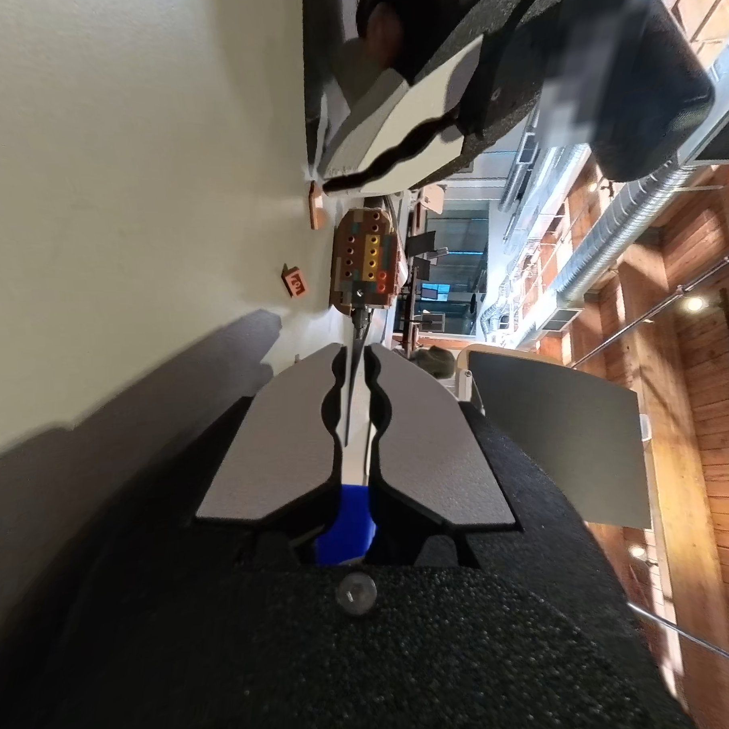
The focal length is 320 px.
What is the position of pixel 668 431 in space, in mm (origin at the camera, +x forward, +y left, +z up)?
(3115, -2847, -633)

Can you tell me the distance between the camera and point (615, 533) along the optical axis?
381.8 cm

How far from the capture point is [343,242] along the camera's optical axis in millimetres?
227

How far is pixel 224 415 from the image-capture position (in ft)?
0.286

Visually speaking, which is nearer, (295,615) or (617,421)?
(295,615)

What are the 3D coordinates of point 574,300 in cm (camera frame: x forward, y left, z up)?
(425.0, -268.7, 82.5)

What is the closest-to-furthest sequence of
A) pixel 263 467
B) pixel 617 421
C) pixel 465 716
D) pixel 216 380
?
pixel 465 716 < pixel 263 467 < pixel 216 380 < pixel 617 421

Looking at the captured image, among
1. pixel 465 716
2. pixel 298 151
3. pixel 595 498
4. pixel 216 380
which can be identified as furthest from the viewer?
pixel 595 498

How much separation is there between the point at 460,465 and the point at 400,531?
21 millimetres

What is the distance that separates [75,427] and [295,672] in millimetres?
59

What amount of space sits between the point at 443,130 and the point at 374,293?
99mm

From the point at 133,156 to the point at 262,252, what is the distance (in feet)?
0.200

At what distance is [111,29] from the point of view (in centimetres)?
6.3

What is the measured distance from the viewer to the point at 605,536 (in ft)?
12.602

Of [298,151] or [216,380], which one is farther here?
[298,151]

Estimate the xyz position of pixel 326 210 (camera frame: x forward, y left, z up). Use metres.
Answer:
(0.204, 0.025, 0.097)

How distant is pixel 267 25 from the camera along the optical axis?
0.120m

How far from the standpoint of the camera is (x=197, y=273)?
3.67 inches

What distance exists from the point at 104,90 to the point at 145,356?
0.177 ft

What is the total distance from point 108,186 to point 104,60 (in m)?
0.023

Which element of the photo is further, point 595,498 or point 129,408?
point 595,498

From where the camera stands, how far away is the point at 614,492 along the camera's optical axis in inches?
25.10

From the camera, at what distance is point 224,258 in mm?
105
